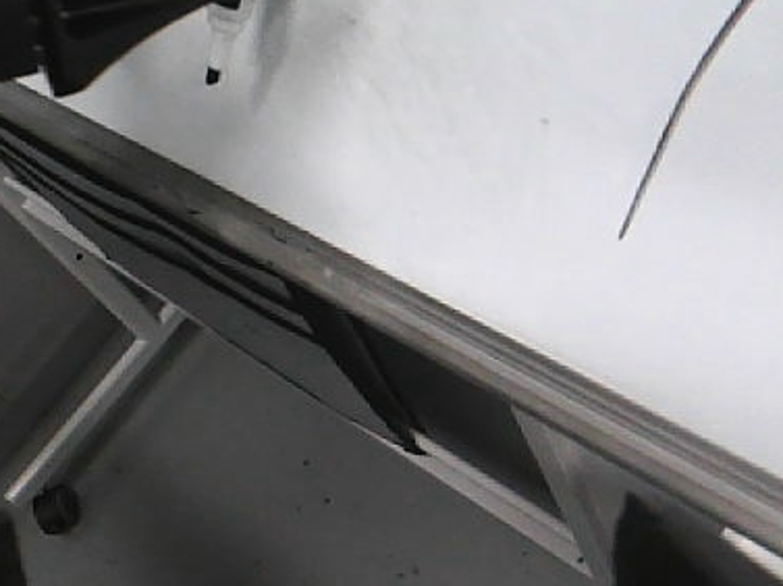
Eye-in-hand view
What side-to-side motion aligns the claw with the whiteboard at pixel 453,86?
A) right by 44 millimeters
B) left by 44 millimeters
A
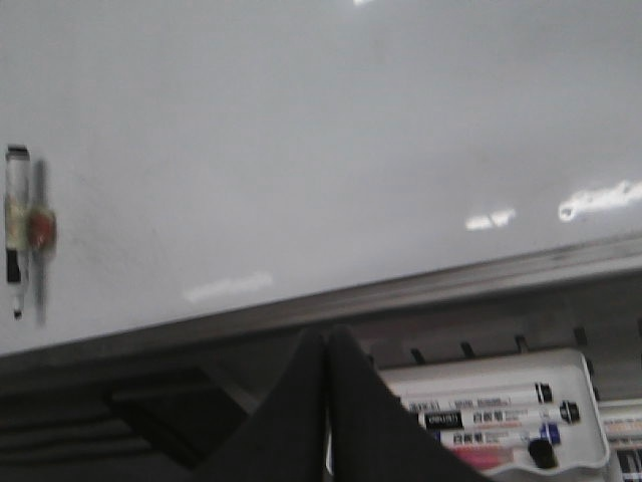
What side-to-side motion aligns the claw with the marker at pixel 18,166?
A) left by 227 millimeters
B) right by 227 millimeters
A
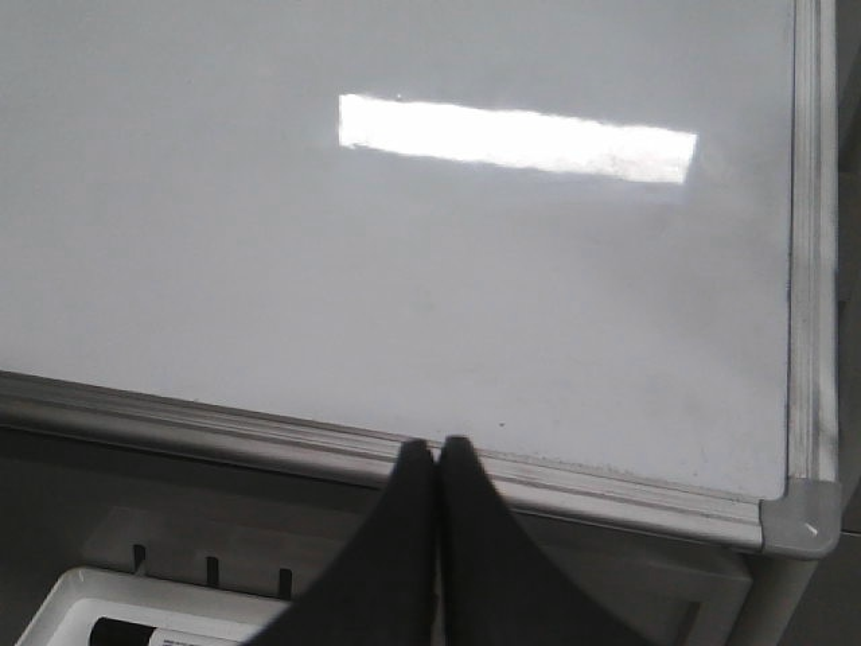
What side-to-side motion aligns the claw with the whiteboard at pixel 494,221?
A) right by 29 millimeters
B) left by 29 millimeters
A
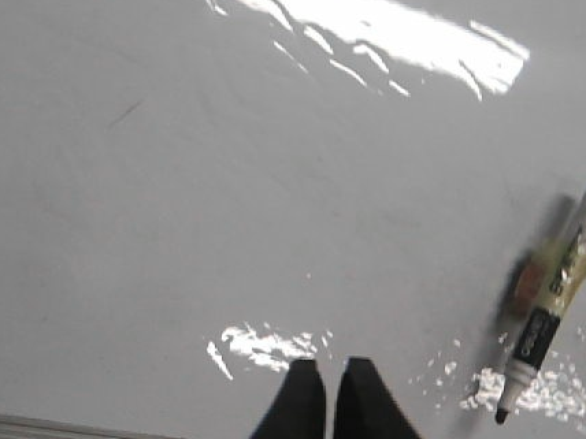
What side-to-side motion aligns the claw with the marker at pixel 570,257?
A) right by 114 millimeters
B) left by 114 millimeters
A
